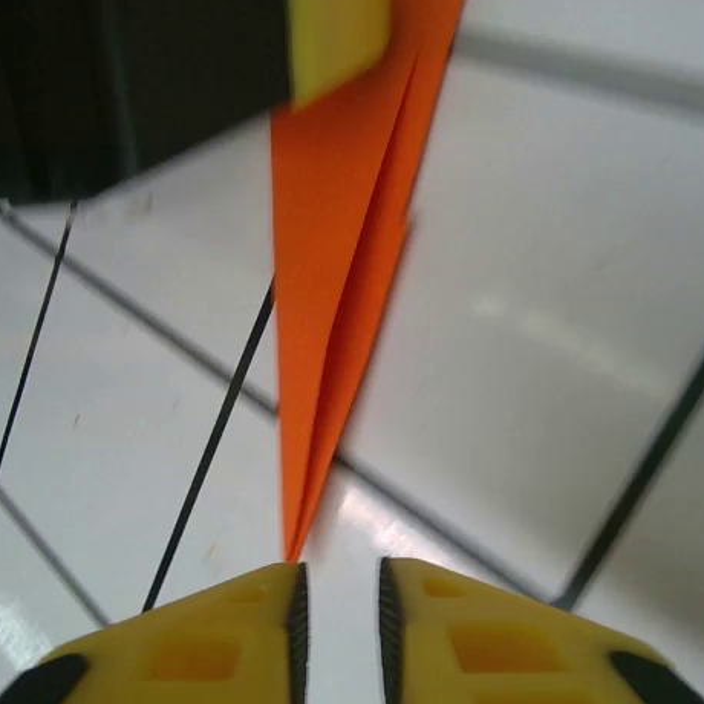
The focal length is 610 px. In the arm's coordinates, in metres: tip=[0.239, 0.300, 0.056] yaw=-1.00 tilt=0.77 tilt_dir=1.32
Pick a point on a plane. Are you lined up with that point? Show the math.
Plane: pixel (332, 300)
Where the gripper would land, going straight down: (467, 536)
Error right in the image ~ -0.032 m
Error up in the image ~ 0.055 m
Image right, in the arm's axes = (cos(yaw), sin(yaw)) = (cos(-1.00), sin(-1.00)) = (0.540, -0.841)
Image up, in the arm's axes = (-sin(yaw), cos(yaw)) = (0.841, 0.540)
Move = error right * image right + error up * image up = -0.032 * (0.540, -0.841) + 0.055 * (0.841, 0.540) = (0.029, 0.057) m
Target = tip + move = (0.239, 0.300) + (0.029, 0.057) = (0.268, 0.357) m
Length of the move = sqrt(0.029**2 + 0.057**2) = 0.064 m
Lined up (within 0.02 m)? 0.064 >= 0.02, so no
